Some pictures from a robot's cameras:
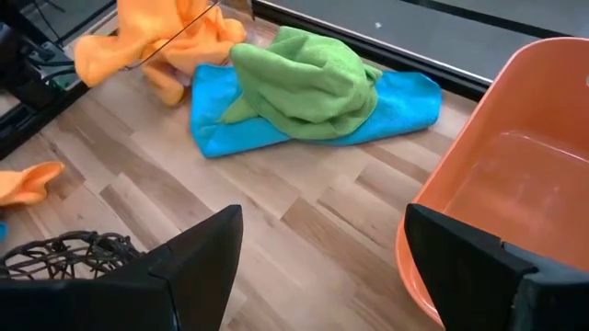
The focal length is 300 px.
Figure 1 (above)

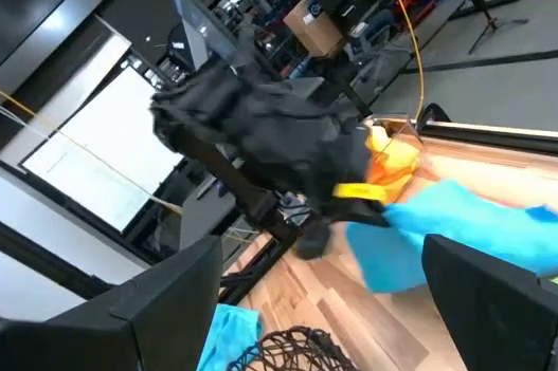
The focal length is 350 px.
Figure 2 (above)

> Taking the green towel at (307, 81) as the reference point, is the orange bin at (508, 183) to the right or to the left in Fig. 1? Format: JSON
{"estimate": "right"}
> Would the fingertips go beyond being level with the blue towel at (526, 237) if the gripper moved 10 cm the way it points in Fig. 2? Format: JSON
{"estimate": false}
